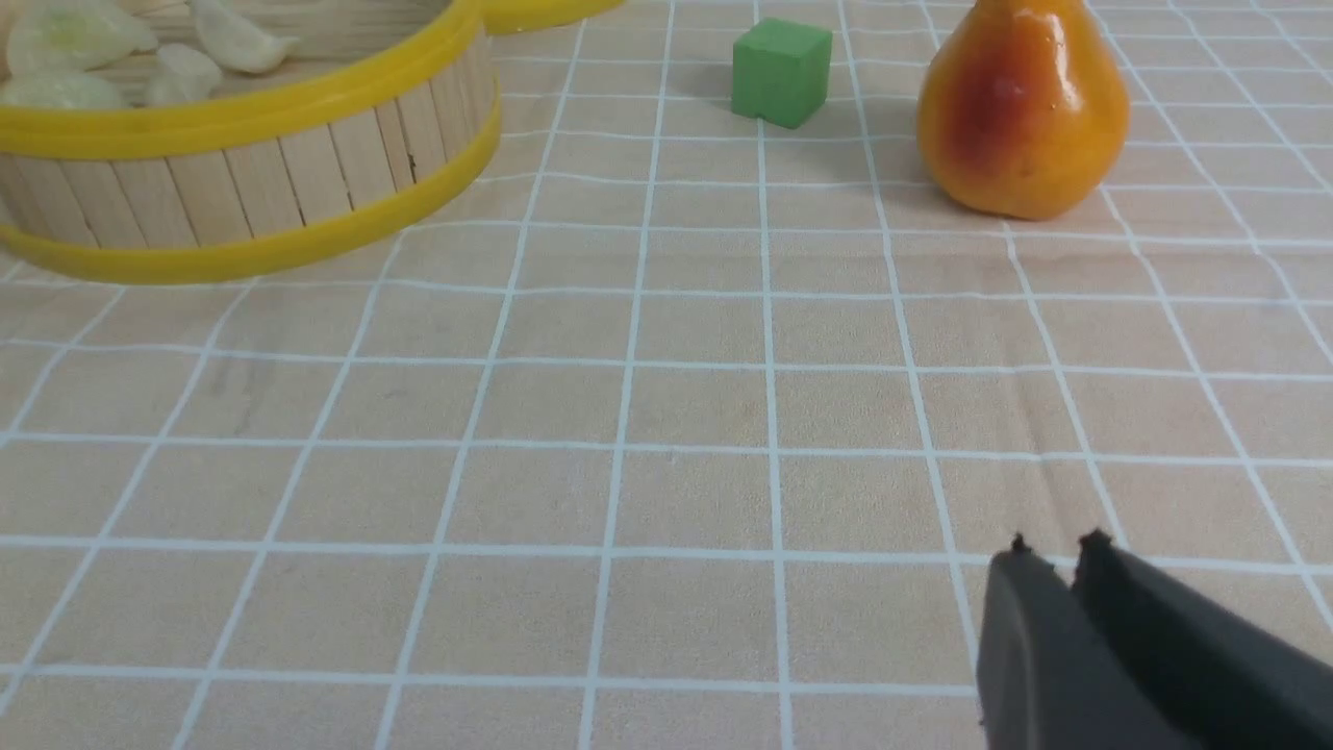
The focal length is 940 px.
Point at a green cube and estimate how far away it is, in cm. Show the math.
Location: (784, 50)
Edge pixels: (733, 67), (828, 79)
Size in the image = sqrt((828 - 733)^2 + (79 - 67)^2) = 96 px
Physical size ≈ 4.5 cm
Depth = focal length * physical size / size in the image = 940 * 4.5 / 96 = 44.1 cm
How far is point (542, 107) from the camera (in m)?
0.466
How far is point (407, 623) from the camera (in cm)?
25.5
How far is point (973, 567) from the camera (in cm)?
26.6
